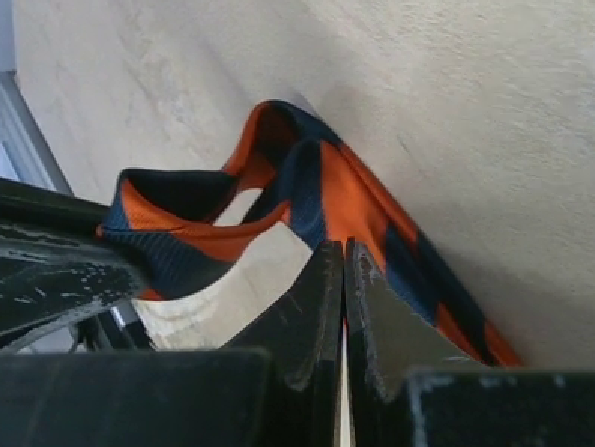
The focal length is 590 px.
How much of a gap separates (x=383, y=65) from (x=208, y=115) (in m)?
0.10

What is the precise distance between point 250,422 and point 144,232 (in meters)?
0.11

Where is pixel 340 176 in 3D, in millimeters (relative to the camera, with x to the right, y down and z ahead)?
(12, -13, 161)

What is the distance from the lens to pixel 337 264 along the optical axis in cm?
12.3

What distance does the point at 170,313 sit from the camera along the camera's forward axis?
33.5 centimetres

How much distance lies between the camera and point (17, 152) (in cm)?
51.1

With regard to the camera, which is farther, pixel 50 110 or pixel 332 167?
pixel 50 110

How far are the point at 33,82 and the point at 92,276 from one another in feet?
1.13

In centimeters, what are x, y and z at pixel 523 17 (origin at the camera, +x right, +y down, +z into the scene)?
(4.5, -4.1, 11.1)

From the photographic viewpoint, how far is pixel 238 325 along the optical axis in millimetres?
266

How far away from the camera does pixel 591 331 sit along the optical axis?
0.395ft

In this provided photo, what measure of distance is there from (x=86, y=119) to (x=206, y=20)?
174 millimetres

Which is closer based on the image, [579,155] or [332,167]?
[579,155]

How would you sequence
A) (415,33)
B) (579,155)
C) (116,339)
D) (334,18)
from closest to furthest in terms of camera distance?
(579,155)
(415,33)
(334,18)
(116,339)

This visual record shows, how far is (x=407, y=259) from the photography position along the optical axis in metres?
0.15

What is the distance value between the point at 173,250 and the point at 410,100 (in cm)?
6.7

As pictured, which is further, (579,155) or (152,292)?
(152,292)

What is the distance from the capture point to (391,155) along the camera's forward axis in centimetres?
15.4

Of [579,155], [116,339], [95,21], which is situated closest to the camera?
[579,155]

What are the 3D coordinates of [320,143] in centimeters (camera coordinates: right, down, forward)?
(0.7, -2.2, 16.6)

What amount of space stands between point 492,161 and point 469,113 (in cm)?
1.2

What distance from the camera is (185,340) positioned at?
12.84 inches

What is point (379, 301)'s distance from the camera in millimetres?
100
